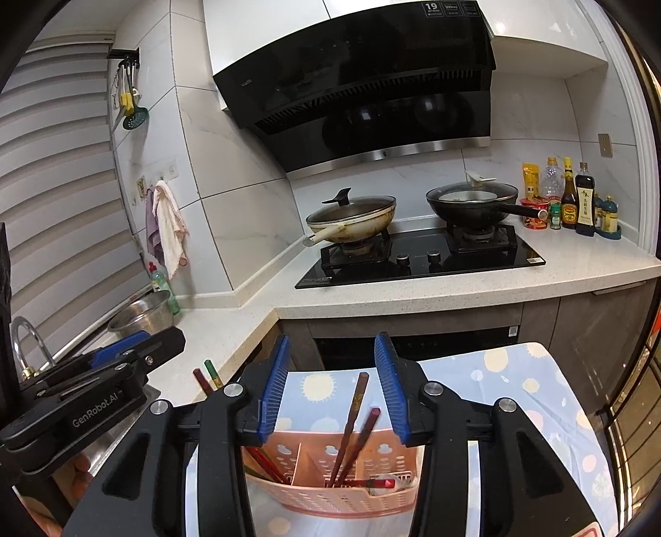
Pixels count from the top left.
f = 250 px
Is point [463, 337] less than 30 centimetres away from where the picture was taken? Nope.
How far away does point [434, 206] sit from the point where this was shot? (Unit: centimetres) 73.8
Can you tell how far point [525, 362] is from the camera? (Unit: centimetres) 35.9
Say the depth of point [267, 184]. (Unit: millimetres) 979
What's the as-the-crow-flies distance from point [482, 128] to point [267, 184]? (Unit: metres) 0.884
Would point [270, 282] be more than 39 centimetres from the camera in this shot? Yep.
